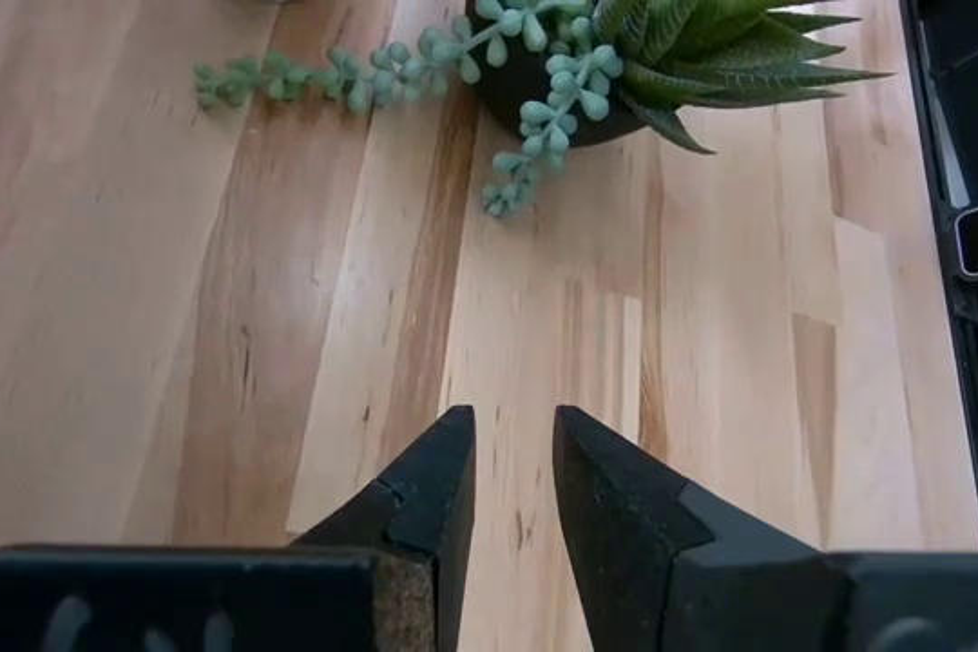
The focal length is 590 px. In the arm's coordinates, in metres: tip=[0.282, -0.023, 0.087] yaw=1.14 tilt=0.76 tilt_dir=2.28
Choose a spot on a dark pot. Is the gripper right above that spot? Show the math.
Dark pot: at (509, 84)
Where the gripper would land: (389, 477)
Gap right in the picture ~ 0.033 m
Gap up in the picture ~ 0.144 m
Picture right, in the arm's axes = (cos(yaw), sin(yaw)) = (cos(1.14), sin(1.14)) = (0.418, 0.909)
Picture up, in the arm's axes = (-sin(yaw), cos(yaw)) = (-0.909, 0.418)
Move = gap right * picture right + gap up * picture up = 0.033 * (0.418, 0.909) + 0.144 * (-0.909, 0.418) = (-0.117, 0.090) m
New position = tip + move = (0.282, -0.023) + (-0.117, 0.090) = (0.165, 0.067) m
Distance to move = sqrt((-0.117)**2 + 0.090**2) = 0.148 m
Lined up (within 0.02 m)? 0.148 >= 0.02, so no
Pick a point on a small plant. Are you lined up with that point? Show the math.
Small plant: at (667, 55)
Where the gripper would land: (389, 477)
Gap right in the picture ~ 0.067 m
Gap up in the picture ~ 0.129 m
Picture right, in the arm's axes = (cos(yaw), sin(yaw)) = (cos(1.14), sin(1.14)) = (0.418, 0.909)
Picture up, in the arm's axes = (-sin(yaw), cos(yaw)) = (-0.909, 0.418)
Move = gap right * picture right + gap up * picture up = 0.067 * (0.418, 0.909) + 0.129 * (-0.909, 0.418) = (-0.089, 0.115) m
New position = tip + move = (0.282, -0.023) + (-0.089, 0.115) = (0.193, 0.092) m
Distance to move = sqrt((-0.089)**2 + 0.115**2) = 0.145 m
Lined up (within 0.02 m)? 0.145 >= 0.02, so no
